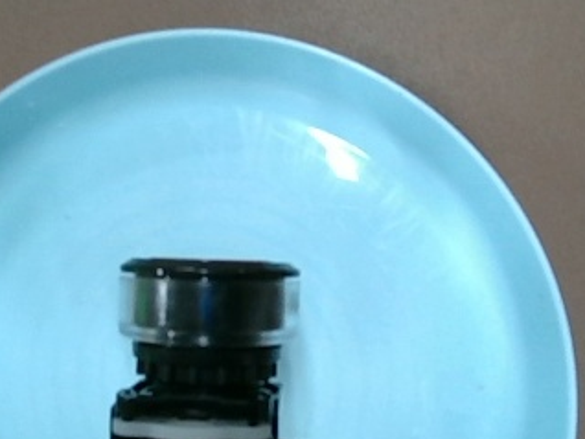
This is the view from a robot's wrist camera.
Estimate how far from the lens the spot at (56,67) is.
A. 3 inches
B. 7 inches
B
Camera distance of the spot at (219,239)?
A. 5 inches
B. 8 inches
B
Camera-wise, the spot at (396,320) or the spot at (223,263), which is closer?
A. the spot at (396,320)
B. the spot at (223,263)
B
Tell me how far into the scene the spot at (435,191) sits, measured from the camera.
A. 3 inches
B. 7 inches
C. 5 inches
B
